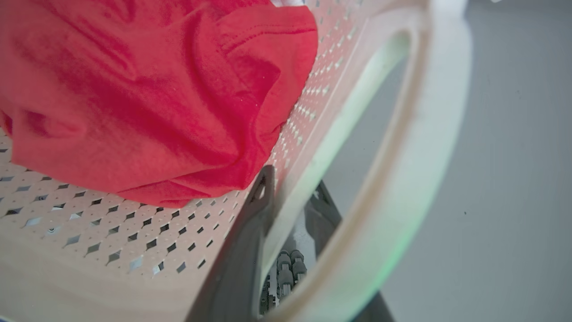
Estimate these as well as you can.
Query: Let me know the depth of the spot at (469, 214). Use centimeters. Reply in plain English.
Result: It's about 30.7 centimetres away.
